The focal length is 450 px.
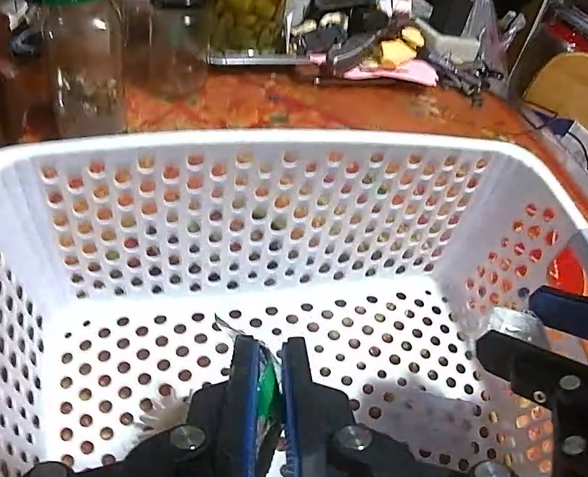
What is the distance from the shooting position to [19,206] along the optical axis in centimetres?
17.9

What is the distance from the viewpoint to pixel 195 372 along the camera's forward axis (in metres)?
0.237

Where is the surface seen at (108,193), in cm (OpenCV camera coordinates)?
(-8.9, -2.2, 20.2)

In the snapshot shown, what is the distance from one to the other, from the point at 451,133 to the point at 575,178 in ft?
0.607

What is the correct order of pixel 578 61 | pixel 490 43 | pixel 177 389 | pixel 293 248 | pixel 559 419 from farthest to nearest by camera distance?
pixel 490 43
pixel 578 61
pixel 293 248
pixel 177 389
pixel 559 419

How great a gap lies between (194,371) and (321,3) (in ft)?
1.511

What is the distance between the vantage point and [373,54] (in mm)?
496

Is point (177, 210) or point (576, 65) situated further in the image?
point (576, 65)

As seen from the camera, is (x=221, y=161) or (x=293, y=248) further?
(x=293, y=248)

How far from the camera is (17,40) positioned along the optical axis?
322mm

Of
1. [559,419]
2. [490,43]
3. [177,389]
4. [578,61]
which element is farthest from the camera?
[490,43]

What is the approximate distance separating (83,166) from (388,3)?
1.802 ft

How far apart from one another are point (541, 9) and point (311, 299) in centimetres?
220.5

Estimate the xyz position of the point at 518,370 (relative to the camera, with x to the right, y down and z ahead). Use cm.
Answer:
(8.4, 4.9, 14.6)

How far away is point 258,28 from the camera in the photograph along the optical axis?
1.489 ft

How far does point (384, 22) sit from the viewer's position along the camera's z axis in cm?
51.7

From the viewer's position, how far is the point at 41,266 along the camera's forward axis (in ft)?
0.684

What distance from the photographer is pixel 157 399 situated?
0.734 feet

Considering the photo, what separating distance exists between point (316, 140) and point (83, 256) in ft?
0.450

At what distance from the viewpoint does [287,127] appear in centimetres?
42.7

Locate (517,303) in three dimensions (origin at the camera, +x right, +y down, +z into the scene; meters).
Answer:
(0.139, 0.040, 0.252)

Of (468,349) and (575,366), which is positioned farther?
(468,349)

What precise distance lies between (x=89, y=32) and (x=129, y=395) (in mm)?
256
